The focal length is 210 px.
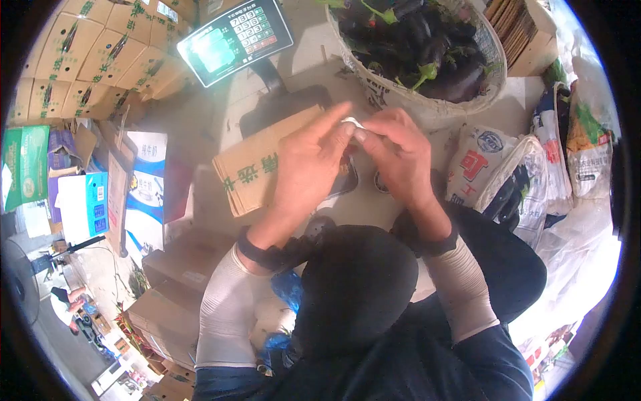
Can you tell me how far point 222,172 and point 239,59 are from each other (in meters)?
0.259

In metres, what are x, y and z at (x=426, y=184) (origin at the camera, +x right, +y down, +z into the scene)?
(0.136, -0.006, 0.219)

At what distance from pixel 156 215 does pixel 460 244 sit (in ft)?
2.474

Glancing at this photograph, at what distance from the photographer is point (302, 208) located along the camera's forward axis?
228 millimetres

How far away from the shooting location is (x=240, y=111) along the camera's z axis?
0.696 m

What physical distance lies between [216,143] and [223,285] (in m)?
0.618

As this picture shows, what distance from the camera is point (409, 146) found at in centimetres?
21.0

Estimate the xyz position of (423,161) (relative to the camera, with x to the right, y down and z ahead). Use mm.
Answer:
(125, -31, 207)

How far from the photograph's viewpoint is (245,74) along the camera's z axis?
0.671 m

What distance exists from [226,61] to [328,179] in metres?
0.371

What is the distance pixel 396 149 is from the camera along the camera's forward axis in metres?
0.220

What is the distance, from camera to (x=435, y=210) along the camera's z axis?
232 mm

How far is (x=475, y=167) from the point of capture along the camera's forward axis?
0.468 meters

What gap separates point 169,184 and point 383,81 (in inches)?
35.97

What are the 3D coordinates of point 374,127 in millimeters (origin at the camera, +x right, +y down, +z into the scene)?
(70, -71, 222)

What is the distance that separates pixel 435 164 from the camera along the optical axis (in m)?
0.659

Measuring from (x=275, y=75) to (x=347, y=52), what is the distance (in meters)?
0.260

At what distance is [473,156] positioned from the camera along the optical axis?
48.2 cm
